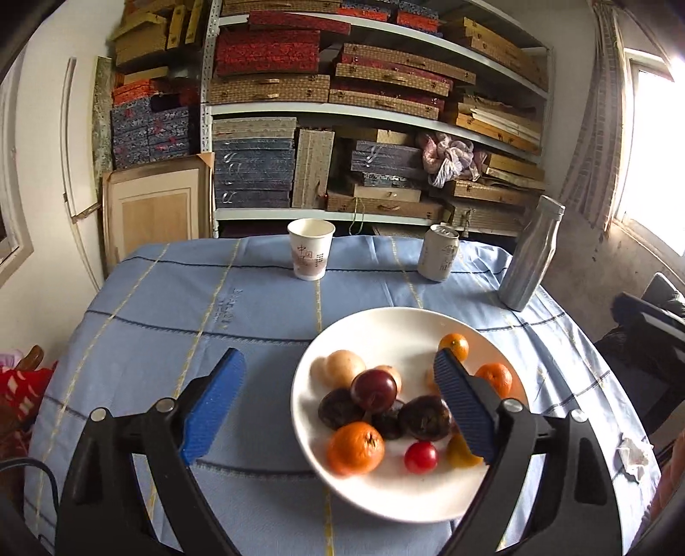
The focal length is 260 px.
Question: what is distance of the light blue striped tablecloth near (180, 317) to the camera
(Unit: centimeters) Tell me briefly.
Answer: 32 centimetres, roughly.

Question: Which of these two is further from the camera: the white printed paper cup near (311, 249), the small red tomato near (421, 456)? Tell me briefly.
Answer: Looks like the white printed paper cup.

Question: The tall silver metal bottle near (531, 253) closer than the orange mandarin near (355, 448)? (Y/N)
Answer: N

